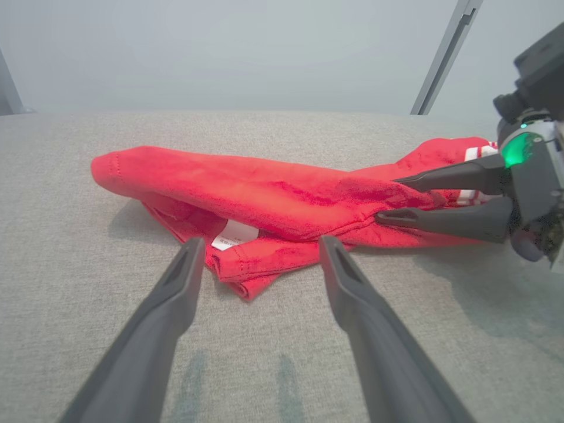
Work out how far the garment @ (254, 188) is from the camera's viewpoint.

0.188 m

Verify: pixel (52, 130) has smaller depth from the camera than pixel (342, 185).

No

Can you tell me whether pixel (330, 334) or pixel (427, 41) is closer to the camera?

Pixel (330, 334)

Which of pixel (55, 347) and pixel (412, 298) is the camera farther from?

Pixel (412, 298)

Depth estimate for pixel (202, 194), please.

0.172 m

